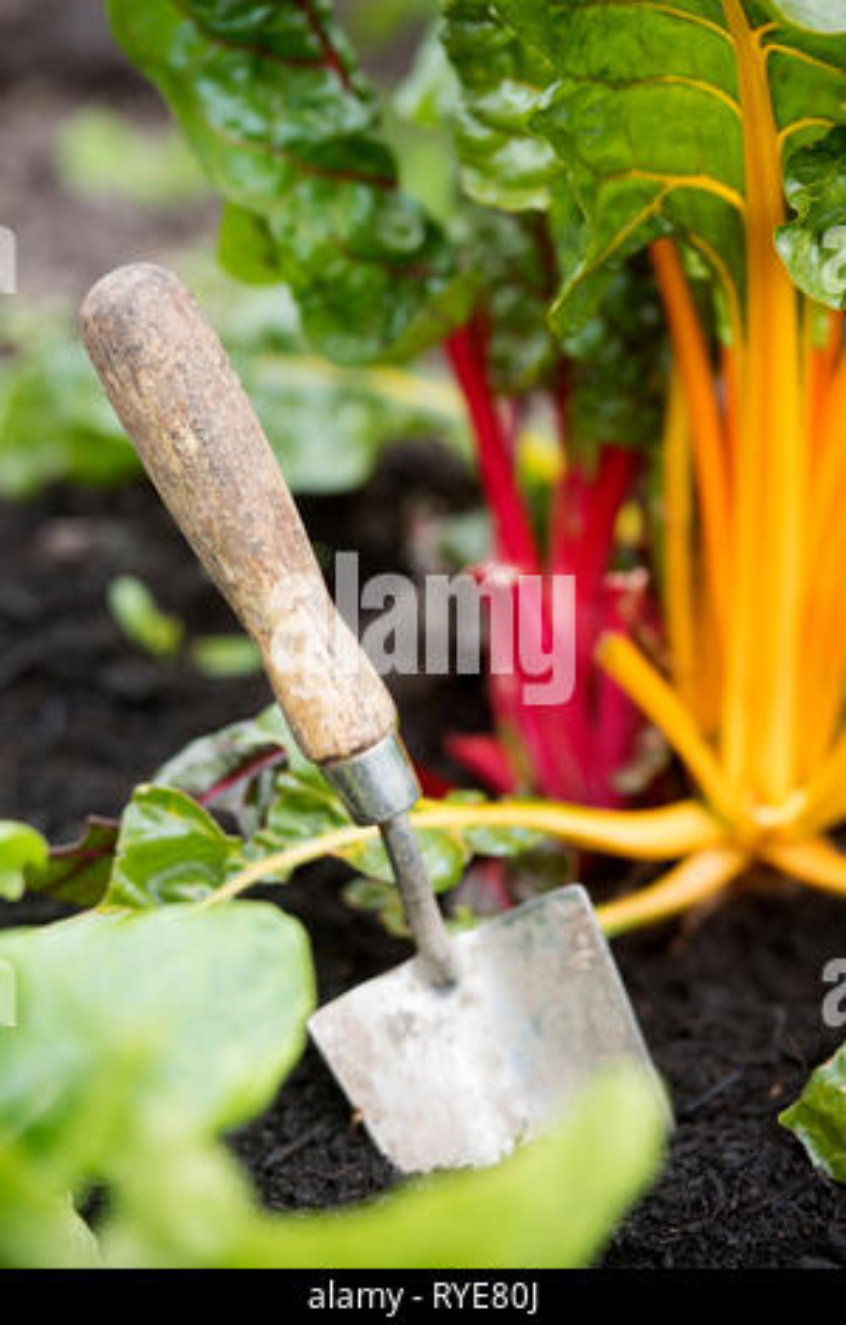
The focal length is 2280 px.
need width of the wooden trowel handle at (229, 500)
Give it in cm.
2.6 centimeters
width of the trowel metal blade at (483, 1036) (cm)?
8.1 centimeters
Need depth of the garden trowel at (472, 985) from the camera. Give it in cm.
64.0 centimeters
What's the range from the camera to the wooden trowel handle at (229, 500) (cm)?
55.5 centimeters
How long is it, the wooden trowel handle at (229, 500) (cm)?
13.0 centimeters
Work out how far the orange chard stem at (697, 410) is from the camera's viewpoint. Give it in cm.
68.6 centimeters
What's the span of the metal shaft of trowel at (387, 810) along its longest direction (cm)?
6.2 centimeters
